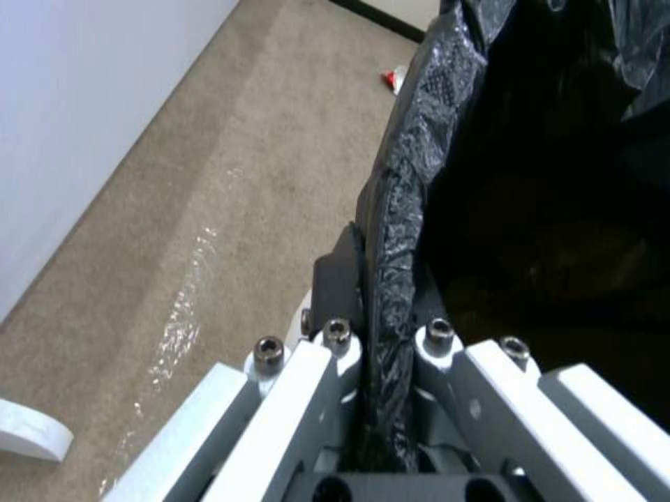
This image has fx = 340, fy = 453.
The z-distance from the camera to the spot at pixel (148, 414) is 46.4 cm.
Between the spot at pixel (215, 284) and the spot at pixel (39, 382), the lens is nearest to the spot at pixel (39, 382).
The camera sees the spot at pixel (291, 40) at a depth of 125.0 cm.
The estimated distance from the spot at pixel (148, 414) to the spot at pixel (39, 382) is 14.0 cm.
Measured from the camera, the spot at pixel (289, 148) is 89.4 cm away.
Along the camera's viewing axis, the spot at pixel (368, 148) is 101.0 cm out.
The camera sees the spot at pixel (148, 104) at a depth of 72.4 cm.
